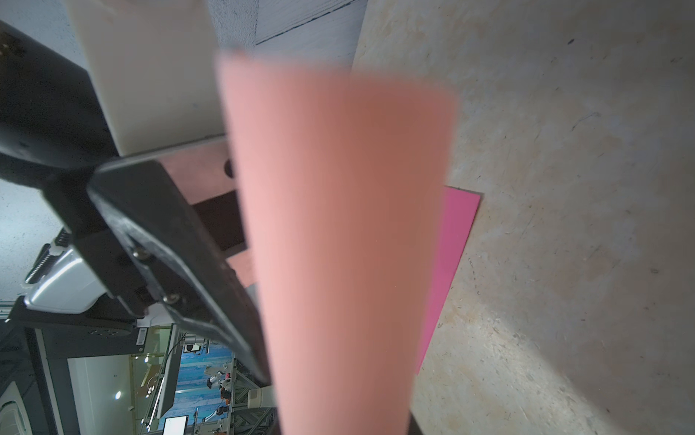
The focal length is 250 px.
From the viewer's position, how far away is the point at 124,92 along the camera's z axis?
101 millimetres

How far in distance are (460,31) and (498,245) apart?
0.241 m

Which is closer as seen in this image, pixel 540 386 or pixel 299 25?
pixel 540 386

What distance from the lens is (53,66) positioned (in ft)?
0.383

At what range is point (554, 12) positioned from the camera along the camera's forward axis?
0.215m

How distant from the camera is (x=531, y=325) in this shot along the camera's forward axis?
192 mm

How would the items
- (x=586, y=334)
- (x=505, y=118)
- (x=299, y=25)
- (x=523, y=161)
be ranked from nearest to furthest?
(x=586, y=334)
(x=523, y=161)
(x=505, y=118)
(x=299, y=25)

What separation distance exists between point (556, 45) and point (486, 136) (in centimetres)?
7.5

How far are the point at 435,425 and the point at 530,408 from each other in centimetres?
11.3

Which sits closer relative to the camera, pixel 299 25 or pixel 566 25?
pixel 566 25

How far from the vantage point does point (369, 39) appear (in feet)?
1.771

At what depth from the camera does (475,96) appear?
274 millimetres

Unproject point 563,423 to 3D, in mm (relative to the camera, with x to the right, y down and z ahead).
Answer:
(149, 132, 165)

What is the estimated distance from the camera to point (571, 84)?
19.5 centimetres

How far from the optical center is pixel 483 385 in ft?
0.715

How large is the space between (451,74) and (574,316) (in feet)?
0.869

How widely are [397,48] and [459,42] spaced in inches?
5.87

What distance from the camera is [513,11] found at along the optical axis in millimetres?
249

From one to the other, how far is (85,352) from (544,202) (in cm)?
118.8

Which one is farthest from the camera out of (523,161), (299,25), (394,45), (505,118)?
(299,25)

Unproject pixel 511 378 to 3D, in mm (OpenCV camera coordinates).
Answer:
(135, 123, 199)

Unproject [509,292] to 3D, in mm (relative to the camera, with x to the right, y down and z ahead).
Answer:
(138, 60, 211)

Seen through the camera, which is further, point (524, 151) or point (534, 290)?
point (524, 151)
